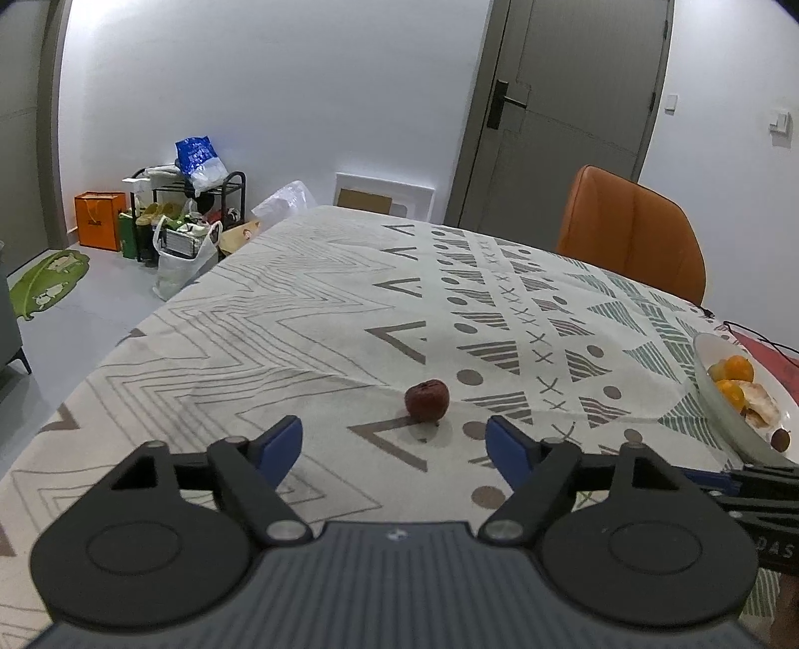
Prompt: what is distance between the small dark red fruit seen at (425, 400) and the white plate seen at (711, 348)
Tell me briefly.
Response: 35.6 centimetres or so.

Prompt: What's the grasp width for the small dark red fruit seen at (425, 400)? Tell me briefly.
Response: About 2.5 centimetres across.

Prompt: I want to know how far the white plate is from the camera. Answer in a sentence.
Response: The depth is 30.6 centimetres.

